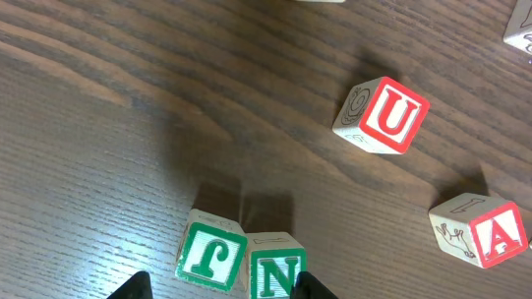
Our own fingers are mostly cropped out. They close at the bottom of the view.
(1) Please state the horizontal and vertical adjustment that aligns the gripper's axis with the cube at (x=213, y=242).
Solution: left by 0.002 m / down by 0.025 m
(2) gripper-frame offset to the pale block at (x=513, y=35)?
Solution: right by 0.176 m / up by 0.065 m / forward by 0.137 m
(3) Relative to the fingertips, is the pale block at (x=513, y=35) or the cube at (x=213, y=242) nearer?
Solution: the cube
